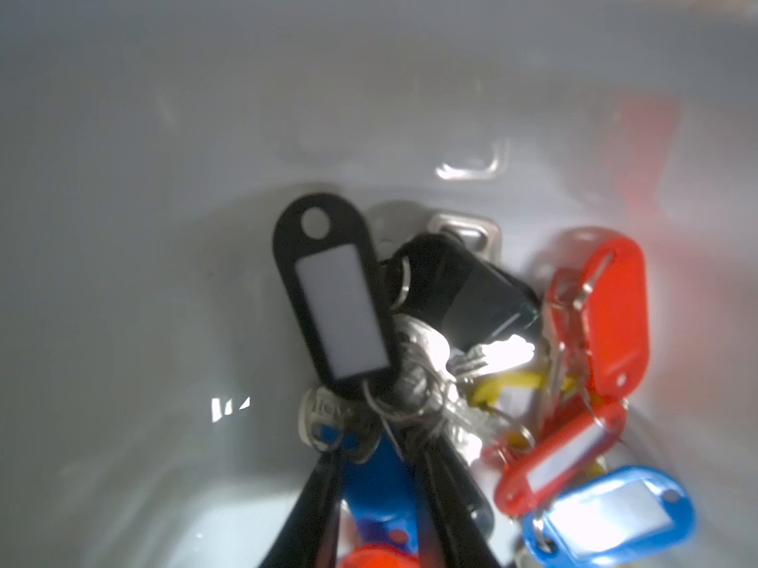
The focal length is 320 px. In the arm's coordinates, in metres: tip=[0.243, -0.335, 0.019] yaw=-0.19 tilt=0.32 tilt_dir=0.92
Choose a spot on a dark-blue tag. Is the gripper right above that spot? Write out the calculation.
Dark-blue tag: pixel (376, 491)
Going straight down, the gripper lands at: (388, 463)
Gap right in the image ≈ -0.004 m
Gap up in the image ≈ 0.001 m
Image right, in the arm's axes = (cos(yaw), sin(yaw)) = (cos(-0.19), sin(-0.19)) = (0.982, -0.189)
Image up, in the arm's axes = (-sin(yaw), cos(yaw)) = (0.189, 0.982)
Move = gap right × image right + gap up × image up = -0.004 × (0.982, -0.189) + 0.001 × (0.189, 0.982) = (-0.004, 0.002) m
Target = tip + move = (0.243, -0.335) + (-0.004, 0.002) = (0.239, -0.333) m
Distance to move = √((-0.004)² + 0.002²) = 0.004 m
Lined up (within 0.02 m)? 0.004 < 0.02, so yes
